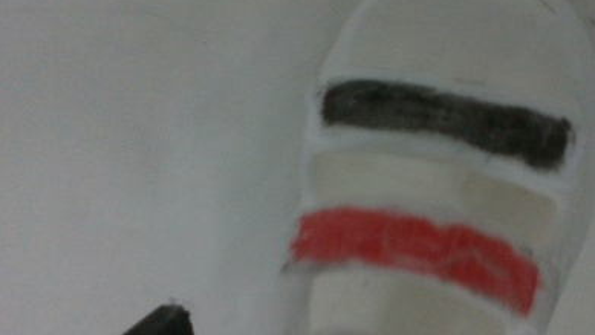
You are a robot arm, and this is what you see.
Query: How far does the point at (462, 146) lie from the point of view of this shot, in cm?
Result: 10.5
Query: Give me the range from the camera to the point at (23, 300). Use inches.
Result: 6.9
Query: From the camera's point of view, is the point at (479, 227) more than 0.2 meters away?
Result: no
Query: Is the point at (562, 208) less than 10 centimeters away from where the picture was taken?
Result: no
